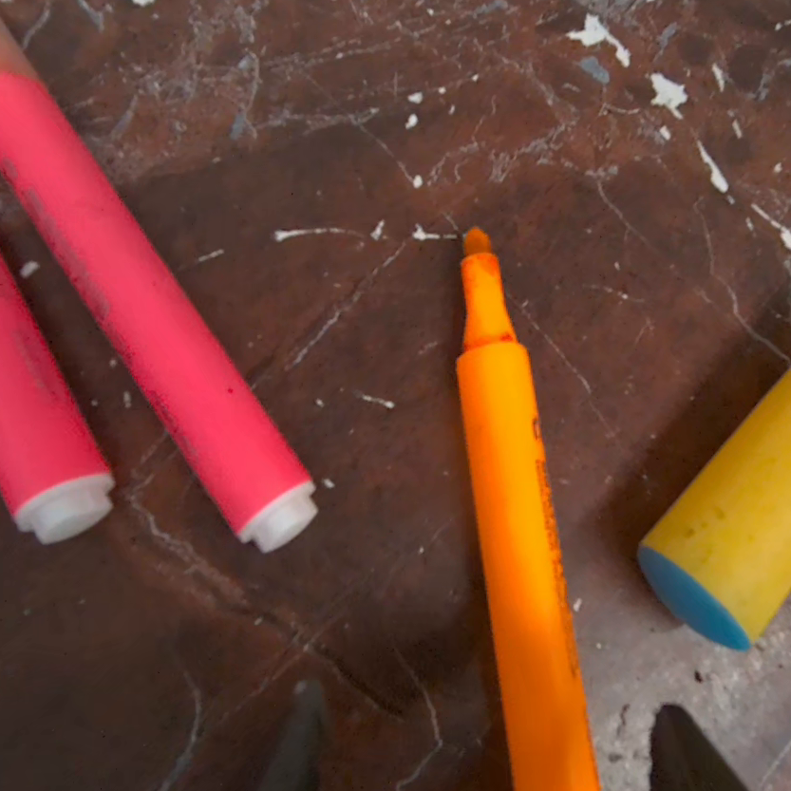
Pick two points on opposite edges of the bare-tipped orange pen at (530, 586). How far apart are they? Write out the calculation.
Real size: about 1.5 cm
Opposite edges: (487, 594), (565, 581)
Size in pixels = sqrt((565 - 487)^2 + (594 - 581)^2) = 79 px
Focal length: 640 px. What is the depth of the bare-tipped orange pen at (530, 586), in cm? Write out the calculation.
Distance from the camera = focal length * real size / size in pixels = 640 * 1.5 / 79 = 12.2 cm
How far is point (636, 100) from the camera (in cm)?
16.3
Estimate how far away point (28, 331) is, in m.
0.116
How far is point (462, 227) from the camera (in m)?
0.146
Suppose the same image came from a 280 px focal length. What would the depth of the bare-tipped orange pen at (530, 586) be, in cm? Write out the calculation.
Distance from the camera = focal length * real size / size in pixels = 280 * 1.5 / 79 = 5.3 cm
